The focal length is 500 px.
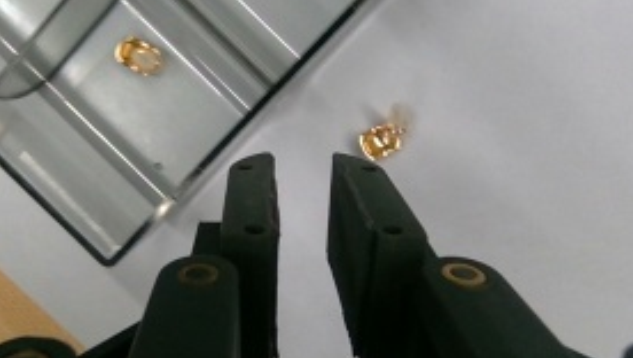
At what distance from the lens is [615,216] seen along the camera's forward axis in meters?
0.167

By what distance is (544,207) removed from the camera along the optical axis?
0.166m

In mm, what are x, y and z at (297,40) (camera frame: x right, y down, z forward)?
(-6, -43, 155)

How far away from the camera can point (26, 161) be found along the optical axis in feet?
0.517

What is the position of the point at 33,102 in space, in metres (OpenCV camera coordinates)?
(-0.093, -0.025, 0.154)

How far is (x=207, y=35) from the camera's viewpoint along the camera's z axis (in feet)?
0.504

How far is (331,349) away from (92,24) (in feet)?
0.436

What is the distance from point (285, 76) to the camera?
0.115 m

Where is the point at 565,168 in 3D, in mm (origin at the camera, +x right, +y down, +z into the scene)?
(77, -3, 164)

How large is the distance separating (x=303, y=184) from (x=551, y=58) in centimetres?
8.4

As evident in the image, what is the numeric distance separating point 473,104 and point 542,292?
65mm

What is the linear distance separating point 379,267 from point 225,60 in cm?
10.2

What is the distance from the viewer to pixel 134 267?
16.4 centimetres

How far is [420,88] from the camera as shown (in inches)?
6.28

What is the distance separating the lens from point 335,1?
0.154 metres

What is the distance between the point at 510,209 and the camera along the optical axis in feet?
0.543

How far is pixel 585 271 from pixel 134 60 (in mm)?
158

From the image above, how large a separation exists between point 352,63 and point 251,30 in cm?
3.3
